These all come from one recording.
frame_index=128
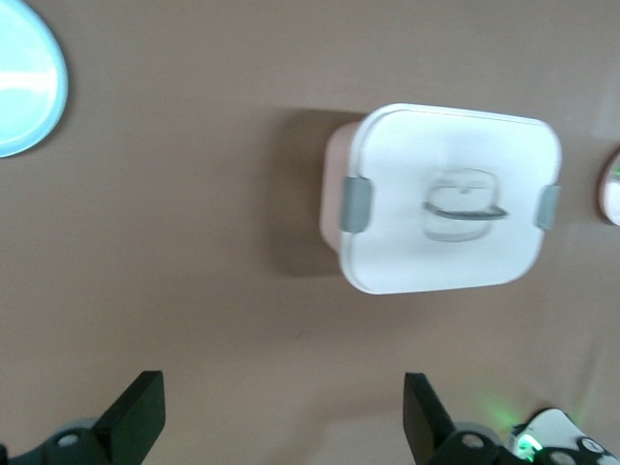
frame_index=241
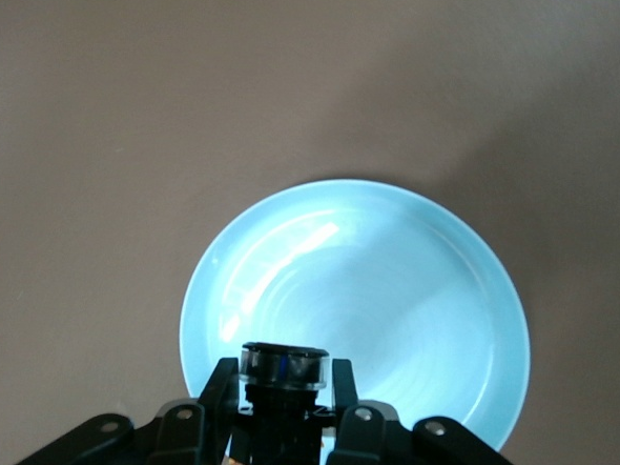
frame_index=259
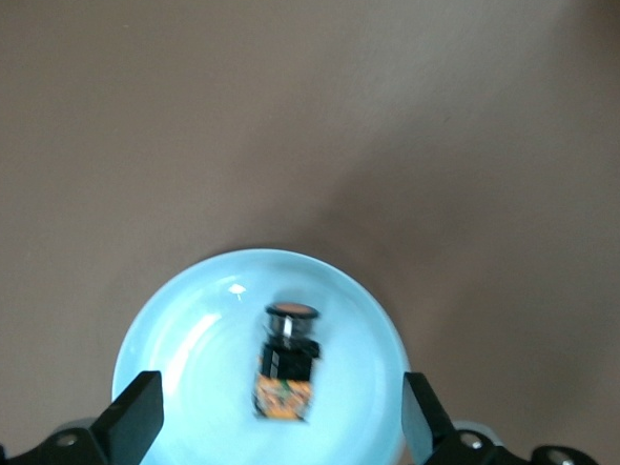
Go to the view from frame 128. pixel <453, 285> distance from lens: 0.567 metres.
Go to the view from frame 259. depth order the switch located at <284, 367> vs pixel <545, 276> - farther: Pixel <545, 276>.
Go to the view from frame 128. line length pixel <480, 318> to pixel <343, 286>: 0.334 metres.
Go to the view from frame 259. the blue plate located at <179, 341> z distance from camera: 0.262 metres.
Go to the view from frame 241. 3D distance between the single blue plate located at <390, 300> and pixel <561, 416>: 0.113 metres.
